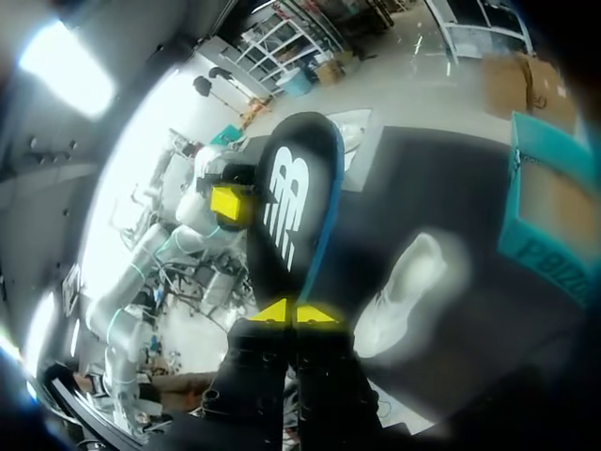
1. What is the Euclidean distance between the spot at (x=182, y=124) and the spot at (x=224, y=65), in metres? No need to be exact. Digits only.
1.9
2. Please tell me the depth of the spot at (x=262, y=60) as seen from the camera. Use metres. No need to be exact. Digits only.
3.2
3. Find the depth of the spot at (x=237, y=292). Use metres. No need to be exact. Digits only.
2.0
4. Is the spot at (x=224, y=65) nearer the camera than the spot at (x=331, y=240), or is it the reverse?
spot at (x=331, y=240)
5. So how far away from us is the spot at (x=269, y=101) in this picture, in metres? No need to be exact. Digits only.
4.5
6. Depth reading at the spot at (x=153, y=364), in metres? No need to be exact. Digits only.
3.1
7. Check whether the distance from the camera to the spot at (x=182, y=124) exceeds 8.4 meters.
Nope.
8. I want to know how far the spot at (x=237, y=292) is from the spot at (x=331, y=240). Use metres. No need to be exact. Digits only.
1.8
